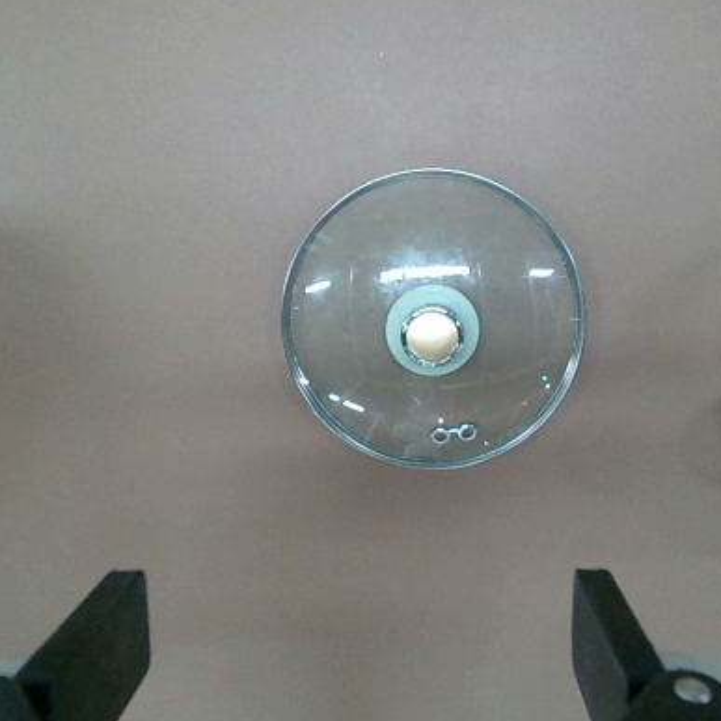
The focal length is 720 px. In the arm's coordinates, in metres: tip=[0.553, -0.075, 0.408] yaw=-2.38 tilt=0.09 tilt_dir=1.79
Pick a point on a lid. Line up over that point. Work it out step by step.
Lid: pixel (435, 319)
Going straight down, the gripper lands at: (420, 306)
Error right in the image ≈ 0.011 m
Error up in the image ≈ -0.010 m
Image right, in the arm's axes = (cos(yaw), sin(yaw)) = (cos(-2.38), sin(-2.38)) = (-0.724, -0.690)
Image up, in the arm's axes = (-sin(yaw), cos(yaw)) = (0.690, -0.724)
Move = error right * image right + error up * image up = 0.011 * (-0.724, -0.690) + (-0.010) * (0.690, -0.724) = (-0.015, 0.000) m
Target = tip + move = (0.553, -0.075) + (-0.015, 0.000) = (0.538, -0.075) m
Length of the move = sqrt((-0.015)^2 + 0.000^2) = 0.015 m
Already lined up (within 0.02 m)? 0.015 < 0.02, so yes
